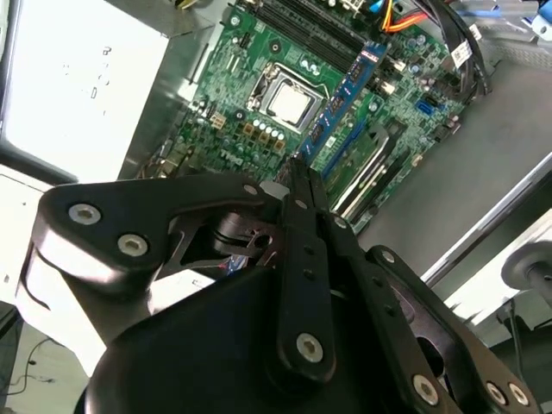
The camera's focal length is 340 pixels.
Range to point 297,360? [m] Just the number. 0.063
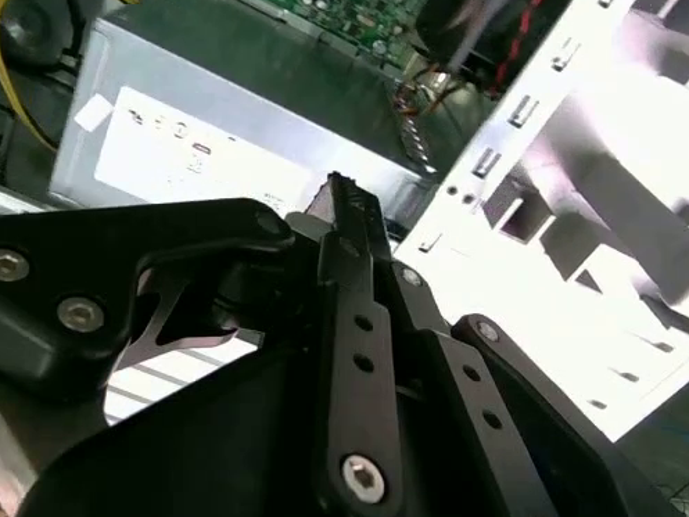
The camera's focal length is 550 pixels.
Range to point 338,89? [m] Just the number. 0.264
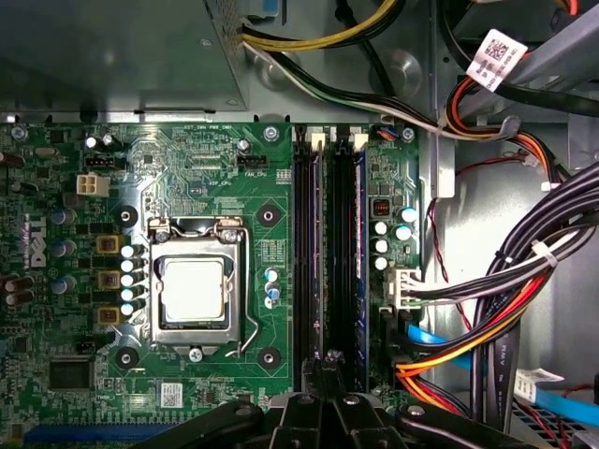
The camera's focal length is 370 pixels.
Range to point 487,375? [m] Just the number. 0.149
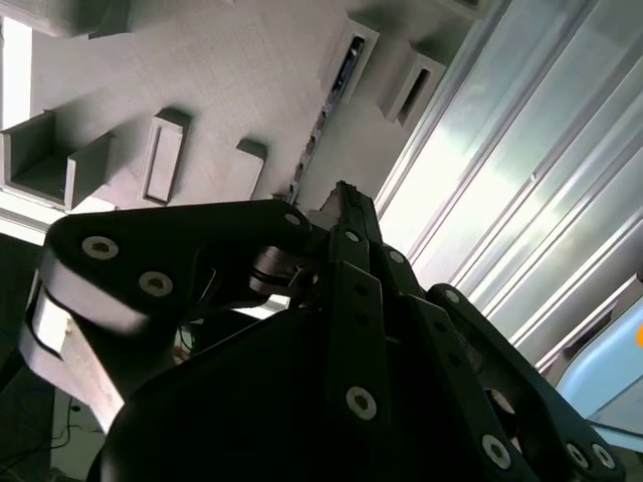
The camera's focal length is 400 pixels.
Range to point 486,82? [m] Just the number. 0.219
